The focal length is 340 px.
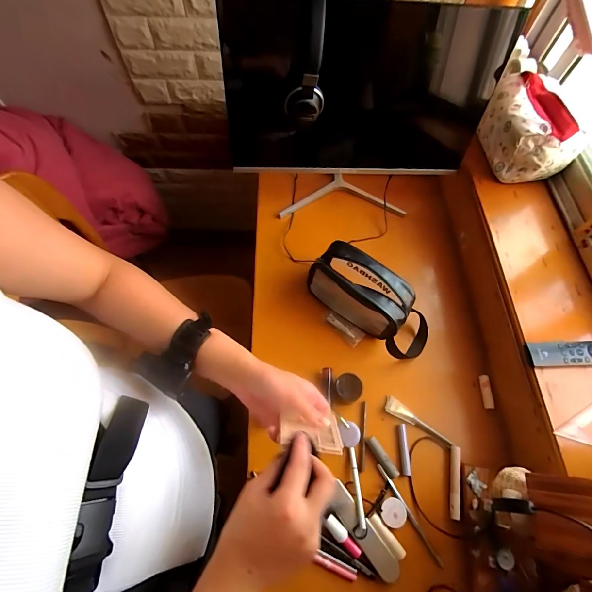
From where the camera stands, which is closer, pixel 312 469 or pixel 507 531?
pixel 312 469

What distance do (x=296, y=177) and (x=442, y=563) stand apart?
0.86 metres

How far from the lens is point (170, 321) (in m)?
0.44

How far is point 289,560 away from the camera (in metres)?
0.29

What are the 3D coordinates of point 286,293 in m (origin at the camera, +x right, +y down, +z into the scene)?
(-0.021, -0.006, 0.749)

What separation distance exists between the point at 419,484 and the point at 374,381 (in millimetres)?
192

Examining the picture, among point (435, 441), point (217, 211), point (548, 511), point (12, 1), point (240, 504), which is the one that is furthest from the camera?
point (217, 211)

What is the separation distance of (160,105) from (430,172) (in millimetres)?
804

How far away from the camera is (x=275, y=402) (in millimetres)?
404

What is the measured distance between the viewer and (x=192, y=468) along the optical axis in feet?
1.36

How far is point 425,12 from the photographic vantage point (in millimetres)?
987

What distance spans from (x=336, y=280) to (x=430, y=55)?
1.00m

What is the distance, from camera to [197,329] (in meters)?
0.41

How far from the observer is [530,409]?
1.921 feet

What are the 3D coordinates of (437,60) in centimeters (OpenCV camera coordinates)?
(49.3, -82.0, 117.7)

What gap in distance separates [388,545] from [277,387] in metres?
0.37

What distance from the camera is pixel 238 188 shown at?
1.28 meters

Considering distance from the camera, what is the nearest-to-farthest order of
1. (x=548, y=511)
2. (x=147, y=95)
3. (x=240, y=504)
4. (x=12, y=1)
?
(x=240, y=504)
(x=548, y=511)
(x=12, y=1)
(x=147, y=95)

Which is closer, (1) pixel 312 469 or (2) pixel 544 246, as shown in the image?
(1) pixel 312 469

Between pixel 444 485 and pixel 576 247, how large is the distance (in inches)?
21.25

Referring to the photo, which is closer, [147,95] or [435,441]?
[435,441]

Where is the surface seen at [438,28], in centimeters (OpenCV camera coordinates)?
(44.5, -83.4, 105.4)

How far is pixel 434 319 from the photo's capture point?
2.607 ft
